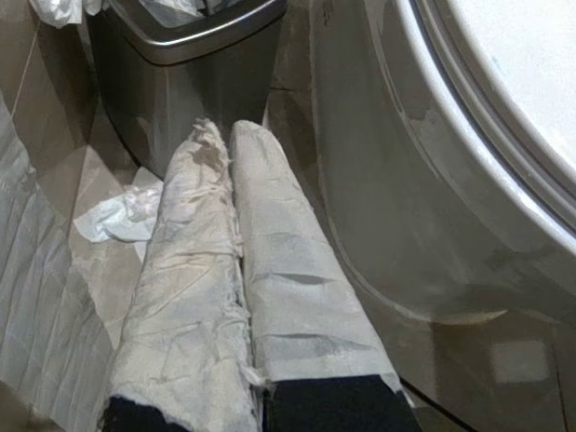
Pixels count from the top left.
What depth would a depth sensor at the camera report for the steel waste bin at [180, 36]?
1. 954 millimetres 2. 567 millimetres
2. 567 millimetres
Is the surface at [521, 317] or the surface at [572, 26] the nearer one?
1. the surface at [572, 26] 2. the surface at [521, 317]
1. the surface at [572, 26]
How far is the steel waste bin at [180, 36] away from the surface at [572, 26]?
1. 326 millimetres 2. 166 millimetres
1. 326 millimetres
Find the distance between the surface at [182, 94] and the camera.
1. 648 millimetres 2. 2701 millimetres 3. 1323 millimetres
1. 648 millimetres
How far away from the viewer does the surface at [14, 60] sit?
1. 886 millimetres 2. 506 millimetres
2. 506 millimetres
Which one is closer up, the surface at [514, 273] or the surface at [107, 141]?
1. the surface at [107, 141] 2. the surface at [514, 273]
2. the surface at [514, 273]
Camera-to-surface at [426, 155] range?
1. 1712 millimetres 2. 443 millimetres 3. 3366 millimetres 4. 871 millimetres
2. 443 millimetres
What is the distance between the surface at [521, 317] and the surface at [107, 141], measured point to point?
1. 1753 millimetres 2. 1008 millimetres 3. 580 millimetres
3. 580 millimetres
